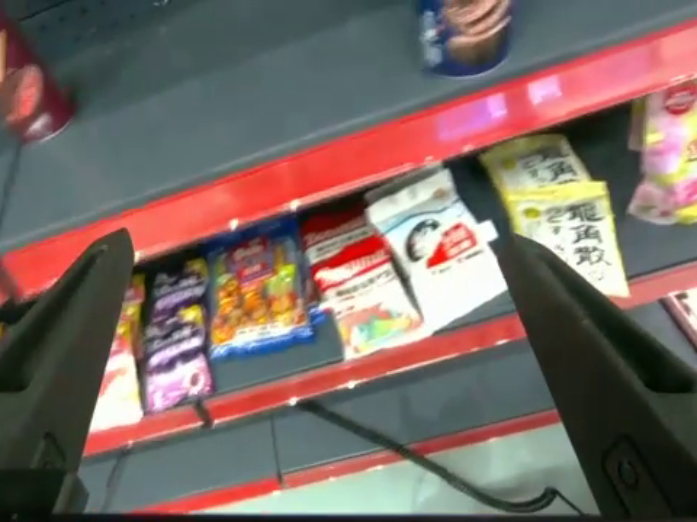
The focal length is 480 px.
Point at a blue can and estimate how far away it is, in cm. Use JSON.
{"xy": [463, 23], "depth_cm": 30.7}
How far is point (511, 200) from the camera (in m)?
0.721
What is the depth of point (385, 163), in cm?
35.1
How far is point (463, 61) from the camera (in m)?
0.328
